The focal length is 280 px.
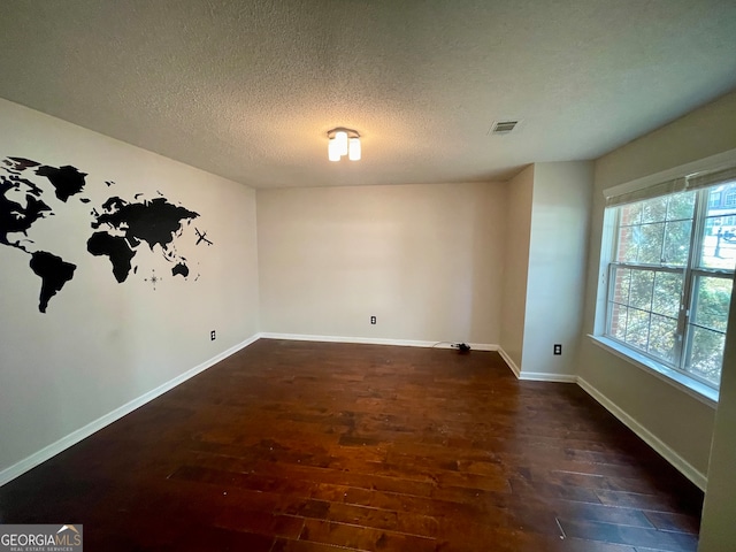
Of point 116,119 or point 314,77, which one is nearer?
point 314,77

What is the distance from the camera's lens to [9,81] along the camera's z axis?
59.1 inches

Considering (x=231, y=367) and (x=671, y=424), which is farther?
(x=231, y=367)

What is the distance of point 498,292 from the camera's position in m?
3.96

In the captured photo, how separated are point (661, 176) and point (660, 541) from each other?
7.43ft

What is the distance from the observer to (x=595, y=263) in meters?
2.85

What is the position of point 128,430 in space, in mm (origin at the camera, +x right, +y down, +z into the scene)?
(-1927, 1243, 2273)

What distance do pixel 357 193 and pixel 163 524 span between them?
3.79 m

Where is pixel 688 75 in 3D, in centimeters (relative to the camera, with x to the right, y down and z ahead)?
(163, -102, 144)

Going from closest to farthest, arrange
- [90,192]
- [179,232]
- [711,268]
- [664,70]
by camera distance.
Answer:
[664,70]
[711,268]
[90,192]
[179,232]

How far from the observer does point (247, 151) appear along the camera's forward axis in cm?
260

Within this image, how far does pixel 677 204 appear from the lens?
2.05 m

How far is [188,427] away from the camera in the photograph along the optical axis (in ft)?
7.61

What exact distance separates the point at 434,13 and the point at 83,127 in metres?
2.58

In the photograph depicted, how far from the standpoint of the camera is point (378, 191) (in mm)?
4113

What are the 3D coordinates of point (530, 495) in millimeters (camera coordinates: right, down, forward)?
(970, 1305, 1686)

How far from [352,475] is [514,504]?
38.0 inches

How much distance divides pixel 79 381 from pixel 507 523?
3043 mm

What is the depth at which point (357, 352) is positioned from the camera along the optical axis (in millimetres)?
3982

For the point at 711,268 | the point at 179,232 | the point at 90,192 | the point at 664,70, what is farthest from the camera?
the point at 179,232

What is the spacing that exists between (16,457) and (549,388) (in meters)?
4.33

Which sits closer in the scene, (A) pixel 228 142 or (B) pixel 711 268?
(B) pixel 711 268

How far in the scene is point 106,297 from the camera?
233 centimetres
